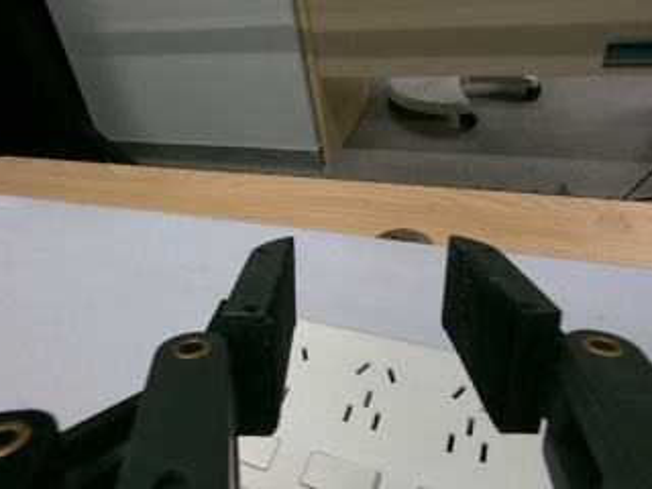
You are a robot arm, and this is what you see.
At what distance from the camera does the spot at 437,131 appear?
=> The spot at 437,131 is at a depth of 168.4 cm.
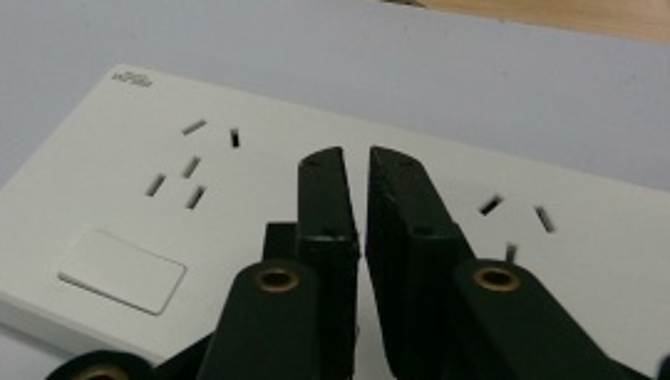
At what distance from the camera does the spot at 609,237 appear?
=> The spot at 609,237 is at a depth of 13.8 cm.
